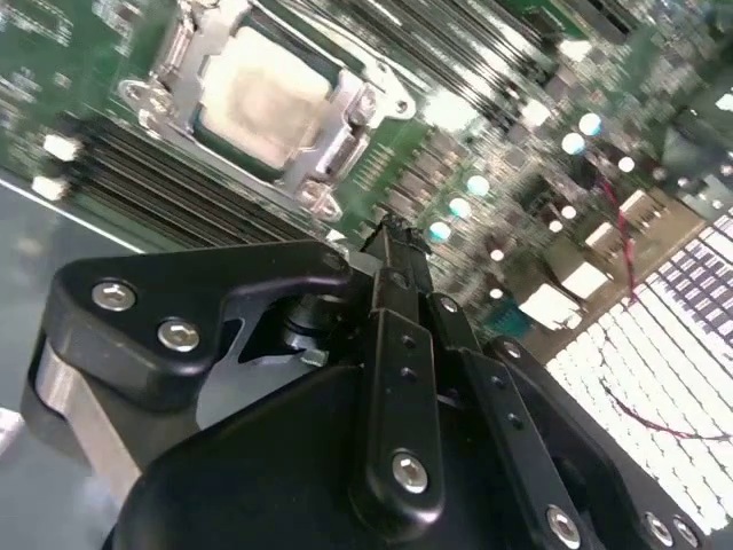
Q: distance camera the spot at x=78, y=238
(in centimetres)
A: 19.8
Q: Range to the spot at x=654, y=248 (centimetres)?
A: 18.5
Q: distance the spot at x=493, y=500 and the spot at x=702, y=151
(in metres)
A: 0.178
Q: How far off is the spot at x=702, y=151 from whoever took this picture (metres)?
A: 0.179
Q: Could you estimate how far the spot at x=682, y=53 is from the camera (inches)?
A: 6.8
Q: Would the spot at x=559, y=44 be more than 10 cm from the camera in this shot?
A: Yes.
